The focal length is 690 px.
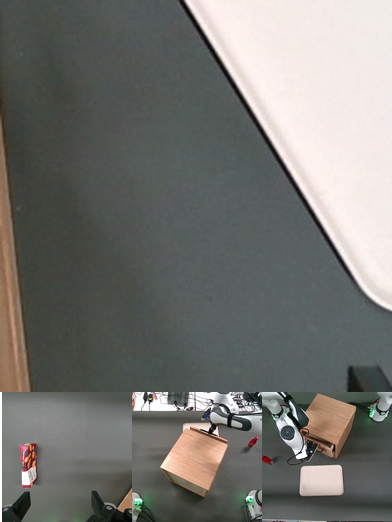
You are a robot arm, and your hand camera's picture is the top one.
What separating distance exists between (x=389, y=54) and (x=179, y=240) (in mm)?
151

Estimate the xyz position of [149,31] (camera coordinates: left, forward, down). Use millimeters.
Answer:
(25, 366, -89)

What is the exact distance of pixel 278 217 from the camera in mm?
382

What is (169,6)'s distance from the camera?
0.36 metres

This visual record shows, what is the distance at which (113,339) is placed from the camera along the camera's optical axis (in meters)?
0.41

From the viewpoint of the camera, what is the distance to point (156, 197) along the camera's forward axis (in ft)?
1.27

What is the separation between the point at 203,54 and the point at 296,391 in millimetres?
198

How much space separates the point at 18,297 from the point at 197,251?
10.9 cm

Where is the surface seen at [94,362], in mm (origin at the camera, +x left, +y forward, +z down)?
(60, 415, 98)

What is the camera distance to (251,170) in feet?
1.24

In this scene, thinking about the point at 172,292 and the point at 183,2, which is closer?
the point at 183,2

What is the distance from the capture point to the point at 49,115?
1.254ft

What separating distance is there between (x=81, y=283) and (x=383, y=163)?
183 millimetres

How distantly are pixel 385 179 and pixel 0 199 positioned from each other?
8.22 inches

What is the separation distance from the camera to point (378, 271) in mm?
380

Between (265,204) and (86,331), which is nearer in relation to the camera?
(265,204)

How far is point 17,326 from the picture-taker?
40.1 cm

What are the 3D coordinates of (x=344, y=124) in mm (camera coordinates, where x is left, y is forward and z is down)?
(-78, 363, -38)

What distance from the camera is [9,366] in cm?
38.9

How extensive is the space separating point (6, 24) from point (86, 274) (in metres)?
0.15

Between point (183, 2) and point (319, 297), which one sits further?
point (319, 297)
